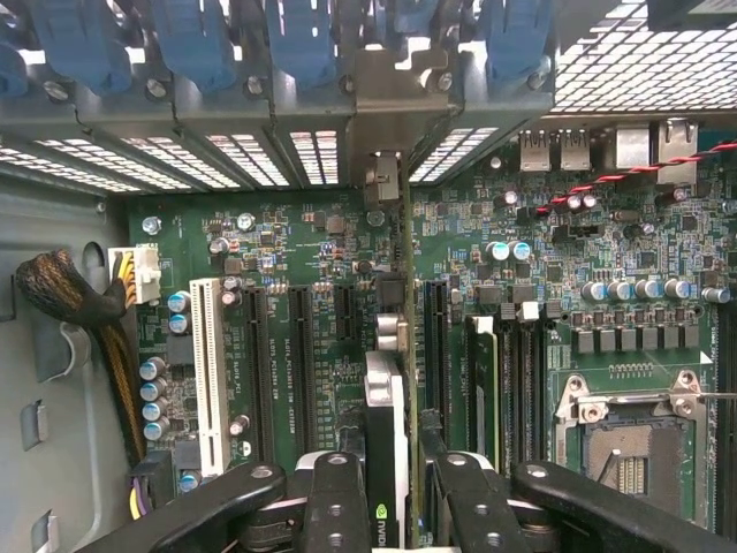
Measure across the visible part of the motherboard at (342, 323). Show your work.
True span ~ 27.5 cm
Opposite edges: (138, 313), (717, 343)
Span in pixels = sqrt((717 - 138)**2 + (343 - 313)**2) = 580 px
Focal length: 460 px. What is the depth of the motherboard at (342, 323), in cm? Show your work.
Distance = focal length * true span / span in pixels = 460 * 27.5 / 580 = 21.8 cm
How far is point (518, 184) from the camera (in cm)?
20.7
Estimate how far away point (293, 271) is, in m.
0.206
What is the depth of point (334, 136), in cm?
11.5
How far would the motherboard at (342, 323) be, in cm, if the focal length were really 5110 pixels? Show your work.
Distance = focal length * true span / span in pixels = 5110 * 27.5 / 580 = 242.3 cm
